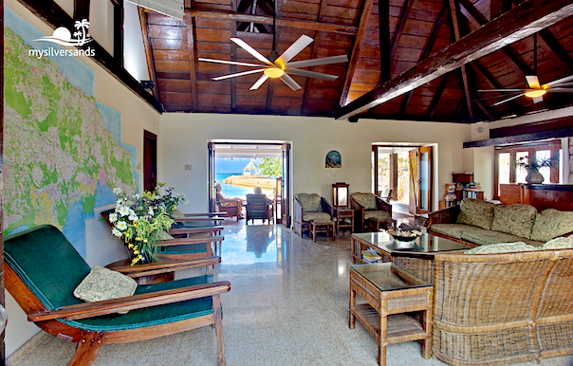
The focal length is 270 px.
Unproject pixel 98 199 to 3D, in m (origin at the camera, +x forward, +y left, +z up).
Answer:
(2.98, 2.06, -0.18)

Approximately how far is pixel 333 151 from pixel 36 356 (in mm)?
6023

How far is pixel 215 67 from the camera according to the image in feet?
18.7

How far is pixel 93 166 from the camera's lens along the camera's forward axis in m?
2.90

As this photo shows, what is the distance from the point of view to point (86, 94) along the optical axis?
2820mm

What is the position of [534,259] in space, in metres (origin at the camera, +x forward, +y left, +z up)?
(1.71, -1.56, -0.48)

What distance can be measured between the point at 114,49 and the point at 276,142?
12.8ft

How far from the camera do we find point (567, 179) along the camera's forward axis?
245 inches

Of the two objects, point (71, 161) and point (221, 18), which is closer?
point (71, 161)

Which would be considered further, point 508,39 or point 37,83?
point 508,39

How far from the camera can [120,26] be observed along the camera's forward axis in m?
3.69

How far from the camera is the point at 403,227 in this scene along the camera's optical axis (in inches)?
123

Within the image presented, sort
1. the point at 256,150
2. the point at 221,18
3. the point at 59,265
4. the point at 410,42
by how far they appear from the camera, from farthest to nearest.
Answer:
the point at 256,150, the point at 410,42, the point at 221,18, the point at 59,265

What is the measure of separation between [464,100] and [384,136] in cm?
225

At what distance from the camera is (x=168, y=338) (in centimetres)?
222

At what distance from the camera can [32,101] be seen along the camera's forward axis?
2057 mm

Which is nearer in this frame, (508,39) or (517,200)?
(508,39)

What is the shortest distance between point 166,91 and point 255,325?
5.33m

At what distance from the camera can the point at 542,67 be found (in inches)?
219

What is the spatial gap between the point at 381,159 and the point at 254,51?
11297mm

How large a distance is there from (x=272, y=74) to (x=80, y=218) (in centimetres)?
271

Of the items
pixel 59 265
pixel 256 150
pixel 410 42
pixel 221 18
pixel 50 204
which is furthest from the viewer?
pixel 256 150

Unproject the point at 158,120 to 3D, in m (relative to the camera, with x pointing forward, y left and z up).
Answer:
(6.04, 2.83, 1.38)
